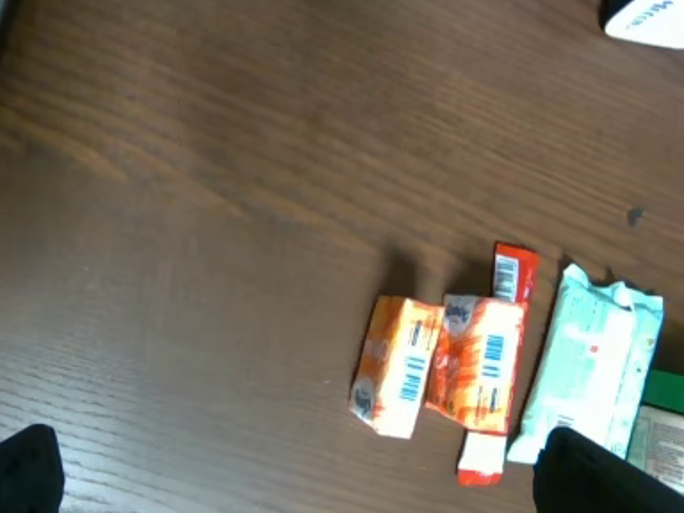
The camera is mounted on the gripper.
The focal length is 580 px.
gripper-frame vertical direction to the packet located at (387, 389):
down
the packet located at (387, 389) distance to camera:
31 cm
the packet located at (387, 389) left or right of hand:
right
